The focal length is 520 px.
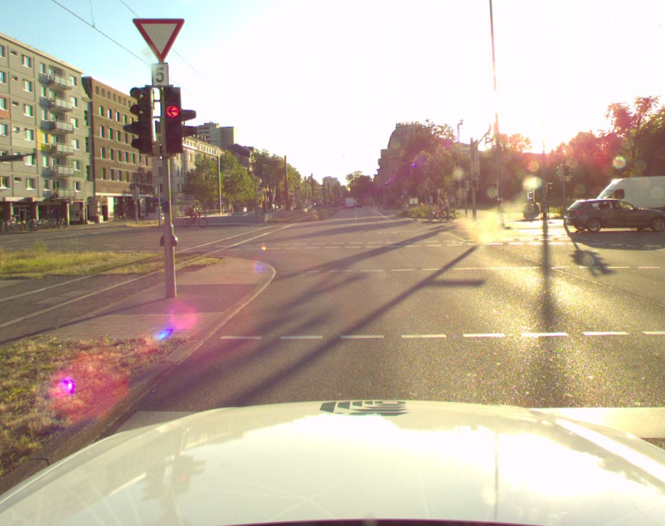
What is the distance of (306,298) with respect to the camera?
8.58m

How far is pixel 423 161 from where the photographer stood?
67879 mm

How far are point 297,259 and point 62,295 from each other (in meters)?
6.11

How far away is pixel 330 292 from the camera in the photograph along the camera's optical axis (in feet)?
29.8

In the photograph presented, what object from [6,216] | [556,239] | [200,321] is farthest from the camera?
[6,216]

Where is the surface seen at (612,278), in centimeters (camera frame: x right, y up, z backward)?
(536, -27, -988)

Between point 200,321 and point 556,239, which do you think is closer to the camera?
point 200,321

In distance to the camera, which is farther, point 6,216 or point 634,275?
point 6,216

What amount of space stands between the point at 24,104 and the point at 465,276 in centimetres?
6474

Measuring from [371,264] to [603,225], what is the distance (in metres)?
14.1

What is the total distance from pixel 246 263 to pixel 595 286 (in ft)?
27.5

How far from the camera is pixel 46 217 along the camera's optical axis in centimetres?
6936

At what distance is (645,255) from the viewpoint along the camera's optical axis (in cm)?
1370

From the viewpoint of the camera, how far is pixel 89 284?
37.2ft

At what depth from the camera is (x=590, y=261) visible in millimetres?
12583

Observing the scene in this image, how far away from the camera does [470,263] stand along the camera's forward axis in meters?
12.6

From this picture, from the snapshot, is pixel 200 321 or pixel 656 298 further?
pixel 656 298

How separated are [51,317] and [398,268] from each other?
703cm

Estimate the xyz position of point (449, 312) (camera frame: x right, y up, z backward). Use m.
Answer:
(1.63, -0.64, -7.25)

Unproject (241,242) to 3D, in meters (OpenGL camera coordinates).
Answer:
(-3.72, 0.88, -22.06)

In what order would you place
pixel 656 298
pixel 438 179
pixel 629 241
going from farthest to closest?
pixel 438 179 > pixel 629 241 > pixel 656 298

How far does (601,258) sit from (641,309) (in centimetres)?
670

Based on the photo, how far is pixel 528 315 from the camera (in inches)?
272
